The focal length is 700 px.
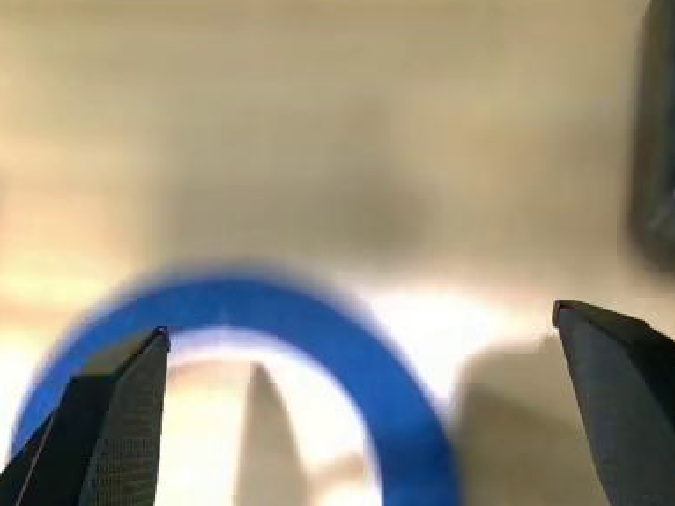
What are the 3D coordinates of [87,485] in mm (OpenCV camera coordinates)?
(-31, 28, 82)

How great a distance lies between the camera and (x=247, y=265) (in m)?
0.197

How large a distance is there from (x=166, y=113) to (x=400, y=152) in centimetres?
7.2

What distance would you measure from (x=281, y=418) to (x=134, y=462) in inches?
3.38

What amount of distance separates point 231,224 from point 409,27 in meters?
0.077

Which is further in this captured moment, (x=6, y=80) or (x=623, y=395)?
(x=6, y=80)

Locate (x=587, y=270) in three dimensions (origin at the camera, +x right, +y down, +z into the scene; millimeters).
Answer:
(65, 5, 182)

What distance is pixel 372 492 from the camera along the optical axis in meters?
0.178

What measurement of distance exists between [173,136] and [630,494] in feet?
0.523

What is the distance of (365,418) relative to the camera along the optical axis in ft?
0.599

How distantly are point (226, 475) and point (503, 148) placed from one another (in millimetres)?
117

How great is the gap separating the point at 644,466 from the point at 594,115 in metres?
0.122

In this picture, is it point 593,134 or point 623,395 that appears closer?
point 623,395

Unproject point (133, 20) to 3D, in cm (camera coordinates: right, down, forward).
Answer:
(-6.4, -7.2, 22.0)

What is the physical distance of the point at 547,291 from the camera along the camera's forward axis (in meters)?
0.183

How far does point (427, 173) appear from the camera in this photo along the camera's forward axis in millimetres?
196

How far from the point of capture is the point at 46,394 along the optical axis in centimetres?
19.6

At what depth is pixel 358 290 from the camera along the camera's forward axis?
0.626 ft

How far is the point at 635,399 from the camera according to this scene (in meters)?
0.098

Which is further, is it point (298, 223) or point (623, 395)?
point (298, 223)

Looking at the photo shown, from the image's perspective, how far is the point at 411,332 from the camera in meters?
0.186
